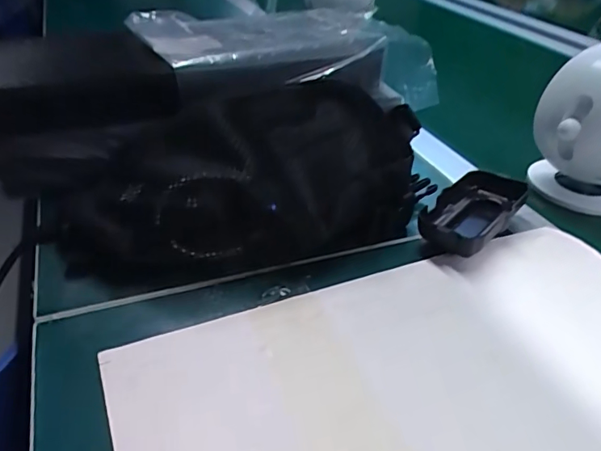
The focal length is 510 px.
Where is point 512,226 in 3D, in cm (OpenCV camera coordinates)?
(17.1, 0.1, 40.9)

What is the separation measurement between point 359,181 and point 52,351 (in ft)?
0.740

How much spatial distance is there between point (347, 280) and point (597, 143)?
0.228 m

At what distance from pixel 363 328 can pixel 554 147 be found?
0.231 meters

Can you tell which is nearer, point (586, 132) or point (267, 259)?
point (267, 259)

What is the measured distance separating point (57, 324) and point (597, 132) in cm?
40.6

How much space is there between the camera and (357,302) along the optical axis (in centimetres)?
34.2

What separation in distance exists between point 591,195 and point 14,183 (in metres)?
0.499

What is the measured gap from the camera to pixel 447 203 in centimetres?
41.0

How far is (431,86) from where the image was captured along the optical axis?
0.494 metres

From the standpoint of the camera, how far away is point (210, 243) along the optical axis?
341mm

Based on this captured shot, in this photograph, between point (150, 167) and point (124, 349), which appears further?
point (150, 167)

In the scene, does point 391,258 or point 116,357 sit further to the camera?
point 391,258

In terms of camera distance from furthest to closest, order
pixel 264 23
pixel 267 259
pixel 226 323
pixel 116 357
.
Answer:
pixel 264 23 → pixel 267 259 → pixel 226 323 → pixel 116 357

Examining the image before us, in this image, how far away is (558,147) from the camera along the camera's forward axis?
0.416m

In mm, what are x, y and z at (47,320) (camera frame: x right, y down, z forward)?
(-154, 58, 308)

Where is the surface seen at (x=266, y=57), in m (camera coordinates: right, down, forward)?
(-0.028, -0.140, 0.424)

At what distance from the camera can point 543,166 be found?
491 mm

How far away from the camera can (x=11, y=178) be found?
1.341 ft

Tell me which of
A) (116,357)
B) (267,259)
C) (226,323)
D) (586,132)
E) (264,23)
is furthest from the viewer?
(264,23)

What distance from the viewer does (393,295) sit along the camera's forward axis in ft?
1.141

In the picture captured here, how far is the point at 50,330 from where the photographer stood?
0.304 metres

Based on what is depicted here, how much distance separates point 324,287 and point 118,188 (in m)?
0.157
